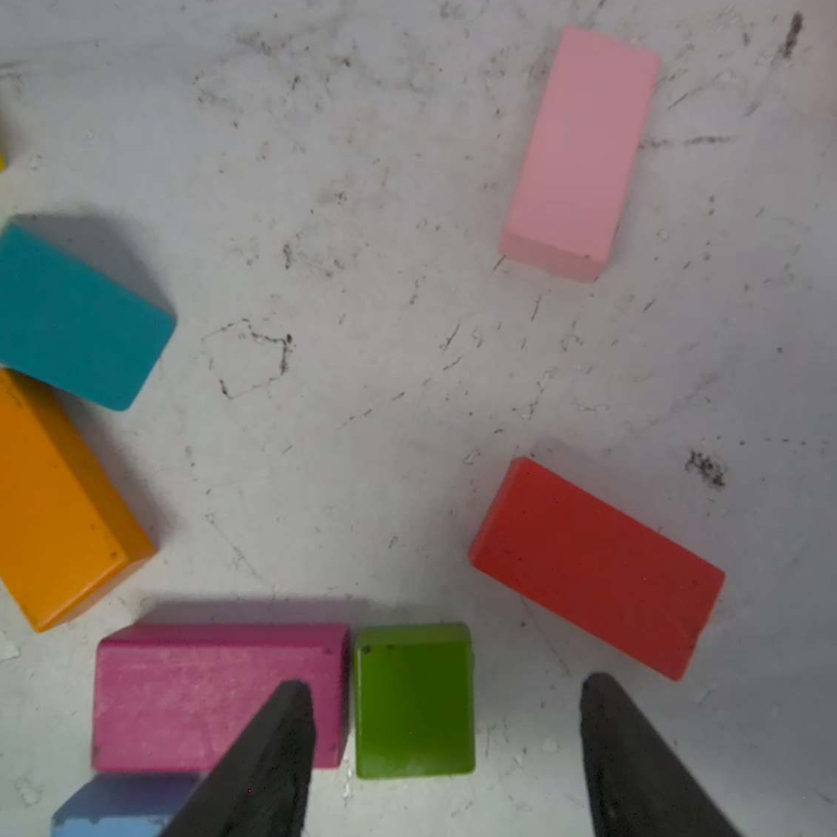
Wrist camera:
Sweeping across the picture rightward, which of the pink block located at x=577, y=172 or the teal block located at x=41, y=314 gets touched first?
The teal block
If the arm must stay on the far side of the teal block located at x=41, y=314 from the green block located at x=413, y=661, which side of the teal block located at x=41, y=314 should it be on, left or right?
Left
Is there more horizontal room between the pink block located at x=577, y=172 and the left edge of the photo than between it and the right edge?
Yes
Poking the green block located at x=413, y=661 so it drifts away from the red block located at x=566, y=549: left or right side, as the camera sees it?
Right
